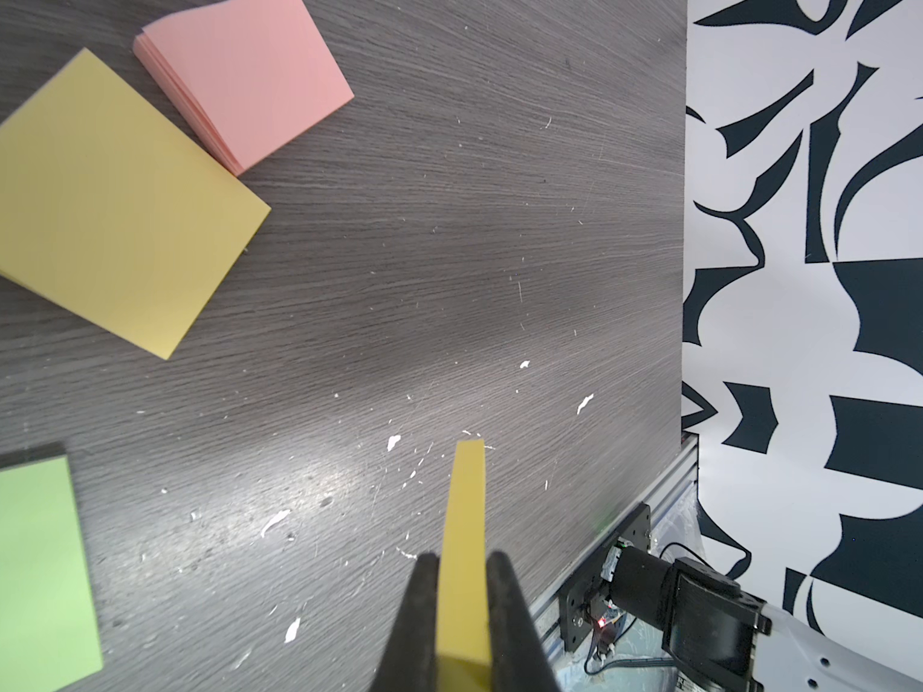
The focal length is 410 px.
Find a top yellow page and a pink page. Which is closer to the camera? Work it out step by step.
Top yellow page: pixel (90, 205), depth ~ 14.1 cm
Pink page: pixel (248, 58), depth ~ 16.9 cm
Comparison: 14.1 < 16.9
Answer: top yellow page
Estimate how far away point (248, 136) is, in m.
0.169
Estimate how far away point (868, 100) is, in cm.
48.0
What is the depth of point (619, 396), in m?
0.465
